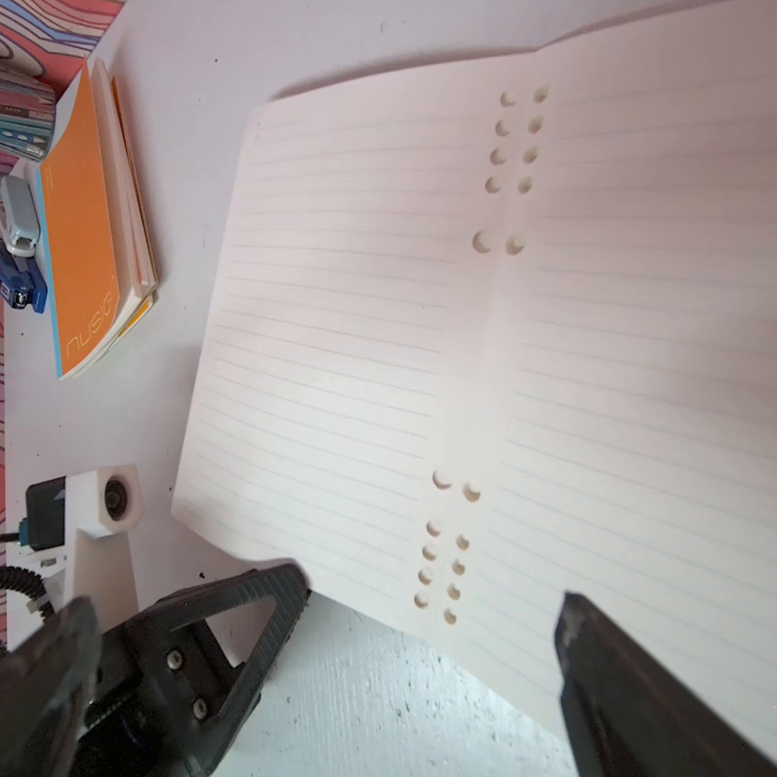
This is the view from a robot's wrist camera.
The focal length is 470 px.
I need to center on the notebook at (617,339). Shift left or right? Tell me briefly.

My answer: right.

How far forward, along the gripper's axis, is the notebook at (617,339) from the tips of the jaws? Roughly is fine. Tell me briefly.

Something like 7 cm.

